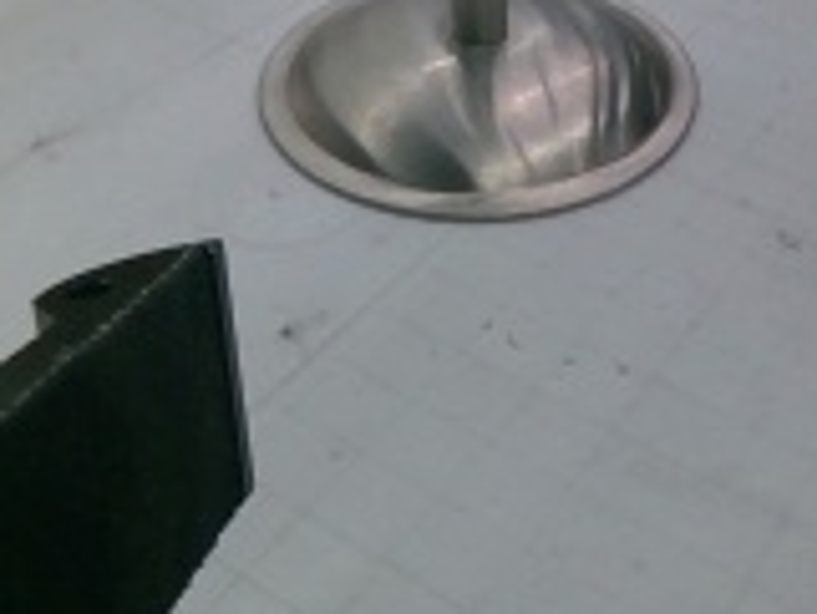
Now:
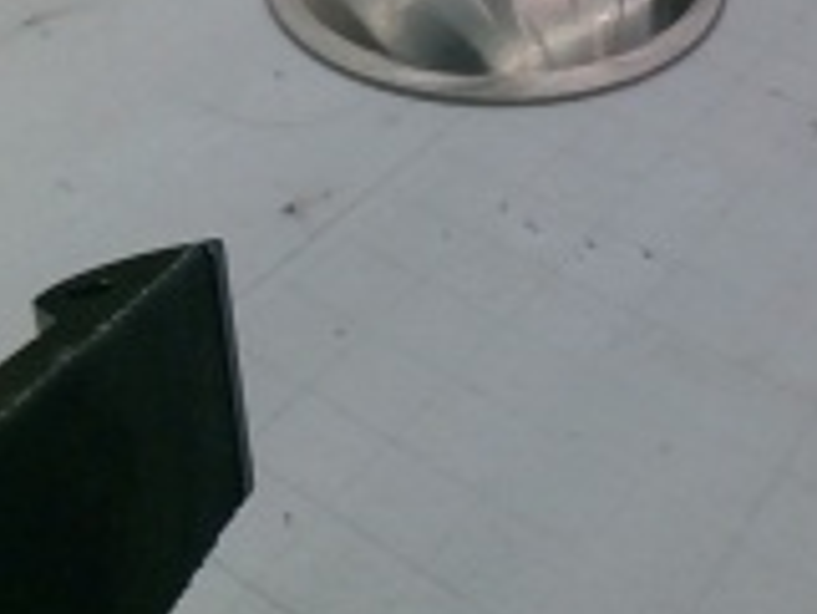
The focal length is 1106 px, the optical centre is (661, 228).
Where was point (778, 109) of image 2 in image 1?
[746, 219]
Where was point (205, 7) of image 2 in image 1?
[203, 126]
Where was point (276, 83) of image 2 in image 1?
[271, 203]
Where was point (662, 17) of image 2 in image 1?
[636, 129]
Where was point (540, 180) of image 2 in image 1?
[521, 297]
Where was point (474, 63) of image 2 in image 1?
[459, 179]
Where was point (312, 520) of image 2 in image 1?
out of view
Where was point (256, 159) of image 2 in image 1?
[253, 282]
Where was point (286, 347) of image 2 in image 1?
[285, 471]
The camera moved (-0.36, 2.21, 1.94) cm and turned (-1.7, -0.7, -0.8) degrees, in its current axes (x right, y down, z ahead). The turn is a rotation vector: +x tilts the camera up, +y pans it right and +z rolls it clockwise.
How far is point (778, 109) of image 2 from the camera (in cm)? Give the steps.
Match in image 1: (746, 219)
Lens distortion: small
Without the rotation = (746, 219) rotated by (1.7, 0.7, 0.8) degrees = (760, 187)
Shift in y = 187 - 109 = 78 px
Pixels from centre = 187 - 228 = -41 px
Depth = (focal length × move down - pixels from centre × move ahead) / shift = (1106 × 2.21 - (-41) × 1.94) / 78 = (2444.26 - (-79.54)) / 78 = 2523.8 / 78 = 32.4 cm
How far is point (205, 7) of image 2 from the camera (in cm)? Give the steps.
Match in image 1: (203, 126)
Lens distortion: small
Without the rotation = (203, 126) rotated by (1.7, 0.7, 0.8) degrees = (219, 87)
Shift in y = 87 - 7 = 80 px
Pixels from centre = 87 - 228 = -141 px
Depth = (focal length × move down - pixels from centre × move ahead) / shift = (1106 × 2.21 - (-141) × 1.94) / 80 = (2444.26 - (-273.54)) / 80 = 2717.8 / 80 = 34.0 cm
